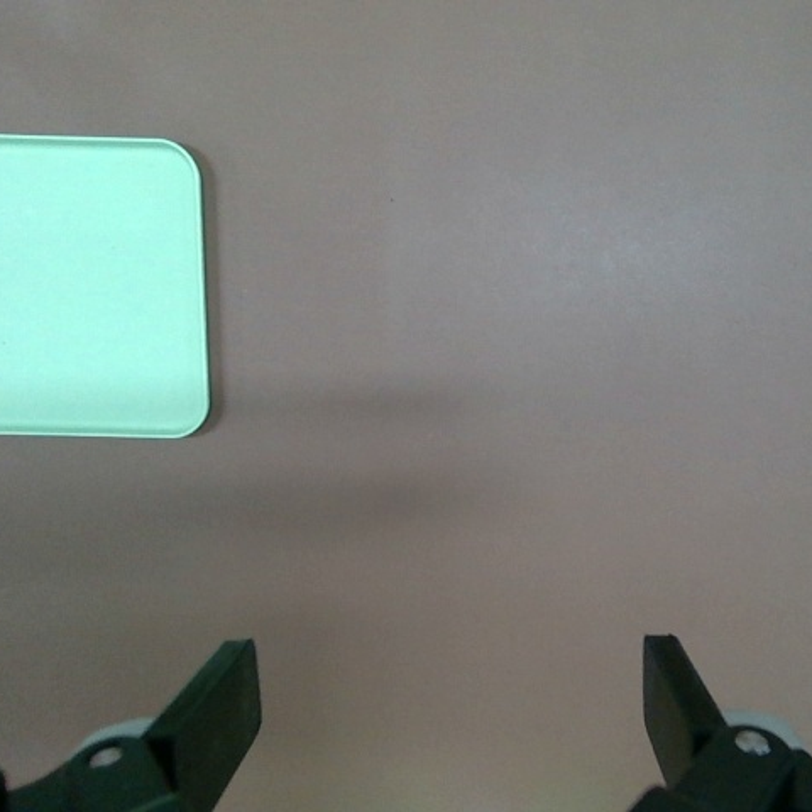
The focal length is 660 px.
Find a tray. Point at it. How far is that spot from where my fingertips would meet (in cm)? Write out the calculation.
Where the fingertips would meet: pixel (451, 647), depth ≈ 16.4 cm
Tray: pixel (78, 337), depth ≈ 59.8 cm
Forward = object depth − fingertip depth = 59.8 − 16.4 = 43.4 cm
Right of the fingertips ≈ -37.3 cm
Down from the fingertips ≈ -12.5 cm
Total distance = √(forward² + right² + down²) = √(43.4² + (-37.3)² + (-12.5)²) = 58.6 cm
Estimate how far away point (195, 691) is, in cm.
12.5
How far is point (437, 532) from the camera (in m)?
0.63
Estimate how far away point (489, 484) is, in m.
0.62
